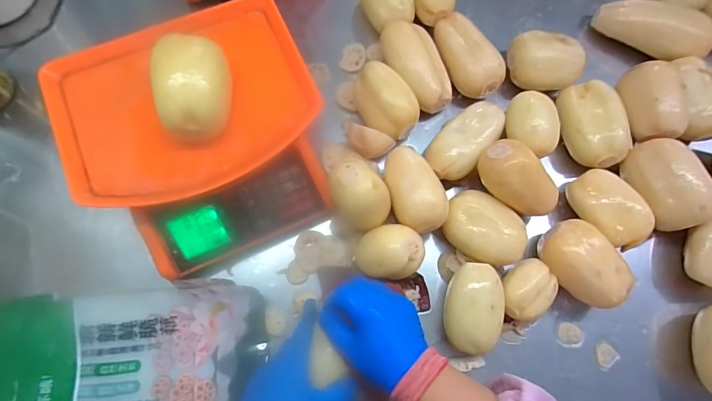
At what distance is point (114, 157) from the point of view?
444 mm

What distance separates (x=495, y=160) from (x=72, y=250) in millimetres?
568

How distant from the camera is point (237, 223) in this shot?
0.505 m

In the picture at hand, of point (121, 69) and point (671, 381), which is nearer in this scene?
point (121, 69)

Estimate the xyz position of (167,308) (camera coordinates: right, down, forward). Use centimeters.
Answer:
(-24.0, 13.7, 50.5)

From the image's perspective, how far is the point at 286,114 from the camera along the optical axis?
0.462m

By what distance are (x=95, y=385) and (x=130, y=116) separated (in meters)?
0.326

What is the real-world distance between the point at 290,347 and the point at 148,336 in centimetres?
21.0

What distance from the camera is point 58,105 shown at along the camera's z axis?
45.4 centimetres

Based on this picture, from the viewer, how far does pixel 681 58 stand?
57.0cm

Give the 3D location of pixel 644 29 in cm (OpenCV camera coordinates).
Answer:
(41.7, -24.8, 56.9)

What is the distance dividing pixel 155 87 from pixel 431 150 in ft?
1.108

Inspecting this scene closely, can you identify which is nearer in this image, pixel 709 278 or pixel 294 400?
pixel 294 400

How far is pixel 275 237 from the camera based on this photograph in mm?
526

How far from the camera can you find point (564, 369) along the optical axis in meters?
0.512

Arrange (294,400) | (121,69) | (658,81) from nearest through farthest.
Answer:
(294,400)
(121,69)
(658,81)

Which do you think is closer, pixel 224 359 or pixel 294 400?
pixel 294 400

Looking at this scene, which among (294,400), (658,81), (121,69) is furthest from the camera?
(658,81)

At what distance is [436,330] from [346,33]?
0.464 metres

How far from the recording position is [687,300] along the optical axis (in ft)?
1.808

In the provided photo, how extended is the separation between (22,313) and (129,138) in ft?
0.888

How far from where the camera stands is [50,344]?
0.492 meters

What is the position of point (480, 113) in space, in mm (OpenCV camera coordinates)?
(170, -119, 540)
